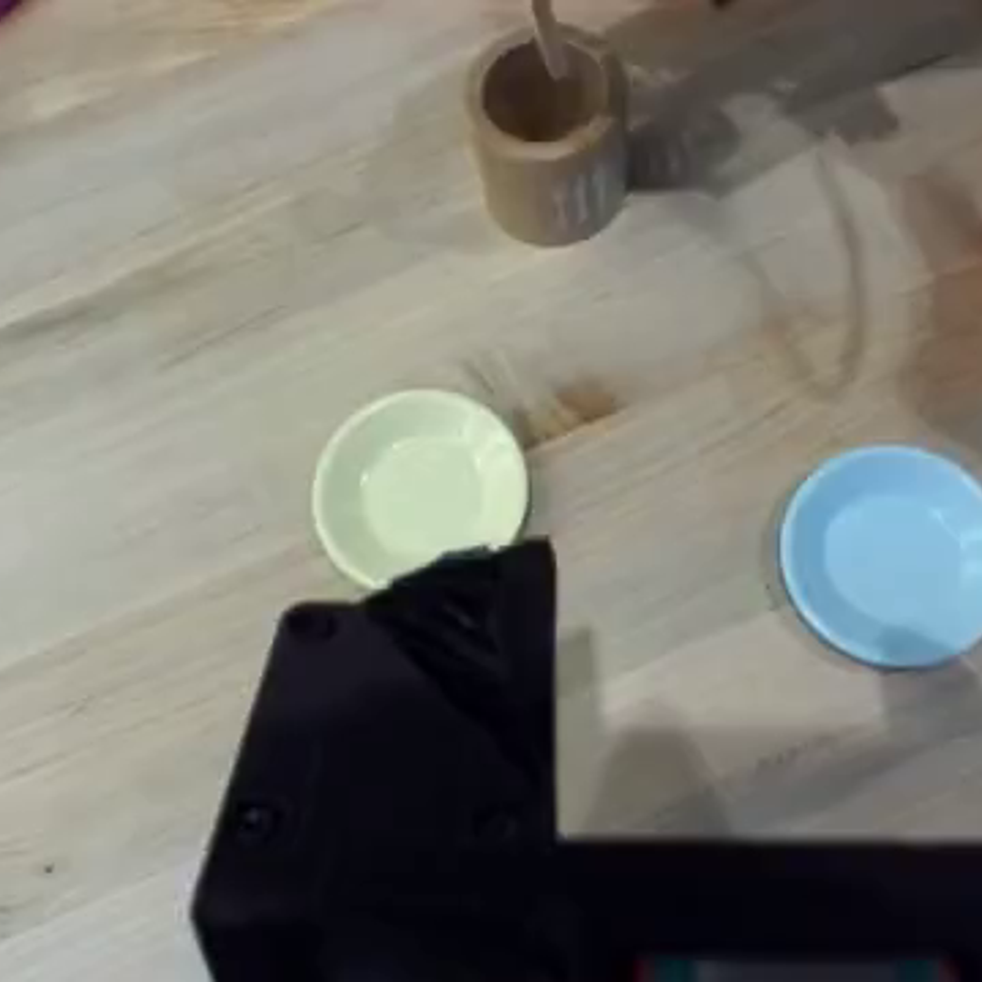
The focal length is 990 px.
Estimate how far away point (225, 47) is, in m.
0.44
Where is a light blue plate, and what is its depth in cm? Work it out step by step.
Pixel: (890, 557)
Edges: (878, 667), (907, 445)
Size in pixels = √((907 - 878)² + (667 - 445)²) = 224 px
Physical size ≈ 8.0 cm
Depth = focal length × physical size / size in pixels = 990 × 8.0 / 224 = 35.4 cm
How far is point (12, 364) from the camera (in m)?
0.40
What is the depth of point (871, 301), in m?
0.38
